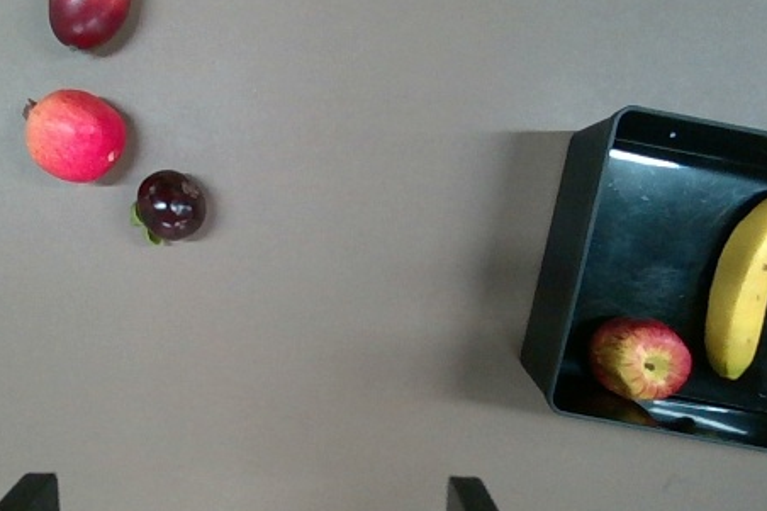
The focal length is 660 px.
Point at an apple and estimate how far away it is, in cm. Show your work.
Location: (640, 357)
Opposite edges: (636, 400), (643, 320)
Size in the image = sqrt((643 - 636)^2 + (400 - 320)^2) = 80 px
Physical size ≈ 6.7 cm
Distance = focal length * physical size / size in the image = 660 * 6.7 / 80 = 55.3 cm
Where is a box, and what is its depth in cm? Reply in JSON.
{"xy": [655, 185], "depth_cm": 58.9}
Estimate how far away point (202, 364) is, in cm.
61.8
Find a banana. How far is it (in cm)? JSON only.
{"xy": [766, 236], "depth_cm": 55.2}
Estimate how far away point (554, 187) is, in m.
0.593
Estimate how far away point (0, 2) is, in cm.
58.4
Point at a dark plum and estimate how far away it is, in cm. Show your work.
Location: (170, 207)
Opposite edges: (133, 217), (202, 194)
Size in the image = sqrt((202 - 133)^2 + (217 - 194)^2) = 73 px
Physical size ≈ 6.2 cm
Distance = focal length * physical size / size in the image = 660 * 6.2 / 73 = 56.1 cm
